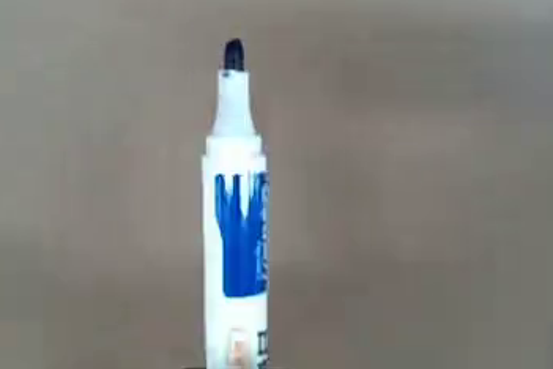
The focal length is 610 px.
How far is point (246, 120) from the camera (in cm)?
13.5
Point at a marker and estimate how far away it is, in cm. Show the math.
Position in the image: (235, 186)
Edge pixels: (205, 306), (265, 306)
Apparent size = 265 - 205 = 60 px
True size ~ 1.4 cm
Distance = focal length * true size / apparent size = 610 * 1.4 / 60 = 14.2 cm
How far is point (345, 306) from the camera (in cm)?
25.2
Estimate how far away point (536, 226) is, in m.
0.25
